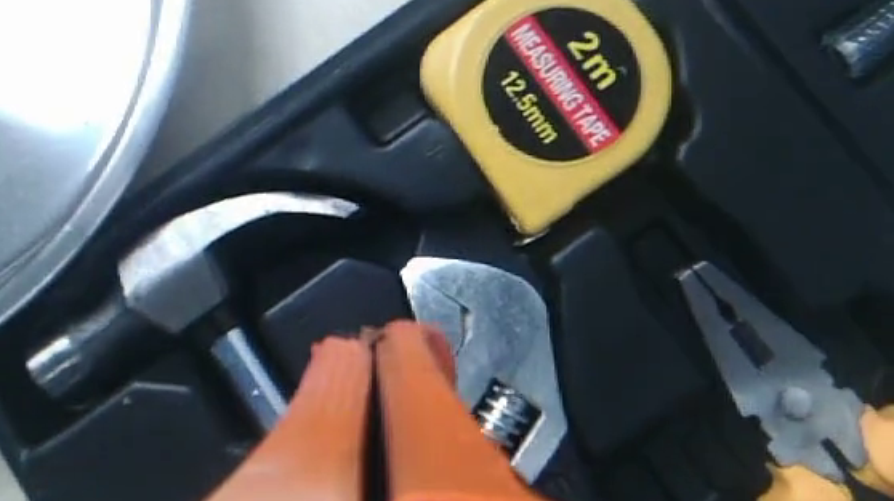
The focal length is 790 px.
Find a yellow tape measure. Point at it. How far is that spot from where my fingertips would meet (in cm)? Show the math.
Where the fingertips would meet: pixel (375, 386), depth: about 12.0 cm
Yellow tape measure: pixel (550, 80), depth: about 20.3 cm
Ahead = object depth - fingertip depth = 20.3 - 12.0 = 8.3 cm
Right of the fingertips: about 4.5 cm
Down from the fingertips: about -5.7 cm
Straight-line distance = sqrt(ahead^2 + right^2 + down^2) = sqrt(8.3^2 + 4.5^2 + (-5.7)^2) = 11.0 cm
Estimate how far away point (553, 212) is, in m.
0.202
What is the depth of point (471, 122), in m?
0.205
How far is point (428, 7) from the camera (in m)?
0.210
